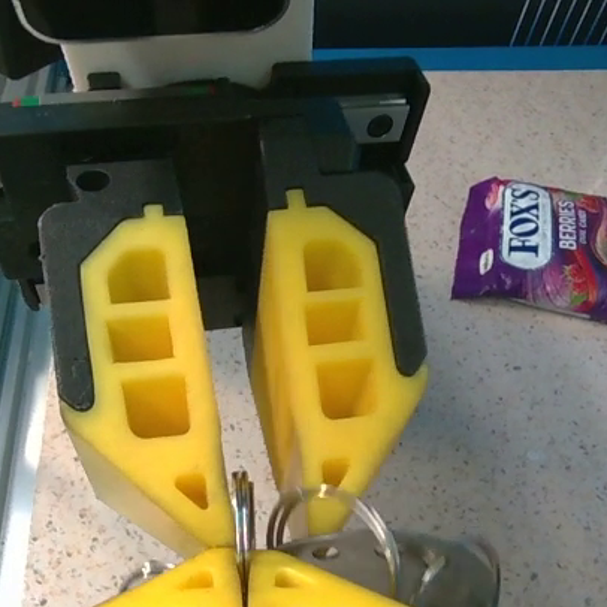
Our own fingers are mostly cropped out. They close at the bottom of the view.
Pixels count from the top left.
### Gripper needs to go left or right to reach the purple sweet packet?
right

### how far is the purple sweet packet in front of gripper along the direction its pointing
approximately 319 millimetres

